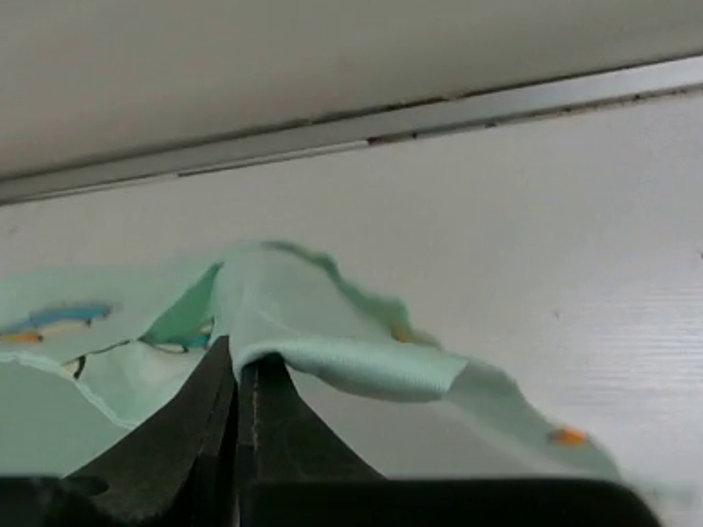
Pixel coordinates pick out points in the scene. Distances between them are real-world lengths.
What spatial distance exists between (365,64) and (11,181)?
1.469ft

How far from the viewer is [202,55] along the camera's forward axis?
1.681 ft

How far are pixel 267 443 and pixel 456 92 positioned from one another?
51.5 cm

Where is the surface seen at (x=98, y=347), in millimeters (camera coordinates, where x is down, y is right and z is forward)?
(23, -70, 191)

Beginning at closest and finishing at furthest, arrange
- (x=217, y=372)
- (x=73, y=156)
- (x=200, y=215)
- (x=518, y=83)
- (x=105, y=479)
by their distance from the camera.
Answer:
(x=105, y=479)
(x=217, y=372)
(x=518, y=83)
(x=200, y=215)
(x=73, y=156)

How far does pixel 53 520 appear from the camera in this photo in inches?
1.26

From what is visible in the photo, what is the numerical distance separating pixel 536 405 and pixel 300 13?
304 millimetres

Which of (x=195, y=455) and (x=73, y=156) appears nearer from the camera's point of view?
(x=195, y=455)

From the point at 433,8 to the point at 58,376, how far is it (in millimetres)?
357

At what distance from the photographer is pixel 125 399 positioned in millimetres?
187

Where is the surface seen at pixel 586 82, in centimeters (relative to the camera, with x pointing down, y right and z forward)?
(-13.4, 17.2, 54.5)

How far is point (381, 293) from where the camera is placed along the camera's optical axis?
0.556 m

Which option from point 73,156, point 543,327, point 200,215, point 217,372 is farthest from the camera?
point 73,156

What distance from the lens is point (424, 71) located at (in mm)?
538

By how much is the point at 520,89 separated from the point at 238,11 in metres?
0.229

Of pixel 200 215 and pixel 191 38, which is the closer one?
pixel 191 38

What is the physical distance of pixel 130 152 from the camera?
68.1 centimetres

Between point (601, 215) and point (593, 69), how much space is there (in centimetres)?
11.0

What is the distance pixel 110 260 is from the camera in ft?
2.193

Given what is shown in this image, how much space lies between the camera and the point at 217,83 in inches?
21.78

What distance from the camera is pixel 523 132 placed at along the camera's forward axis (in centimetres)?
55.5

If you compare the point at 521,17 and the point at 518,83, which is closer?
the point at 521,17

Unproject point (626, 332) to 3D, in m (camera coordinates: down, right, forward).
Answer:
(0.045, 0.179, 0.488)
